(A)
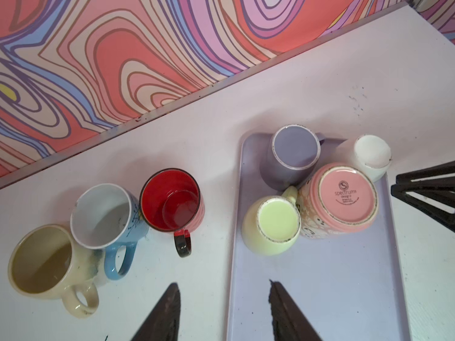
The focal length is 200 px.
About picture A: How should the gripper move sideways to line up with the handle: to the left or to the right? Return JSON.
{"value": "left"}
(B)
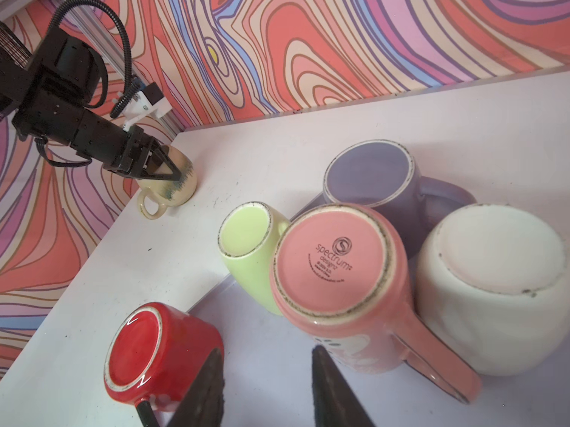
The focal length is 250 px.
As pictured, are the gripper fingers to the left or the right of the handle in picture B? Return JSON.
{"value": "right"}
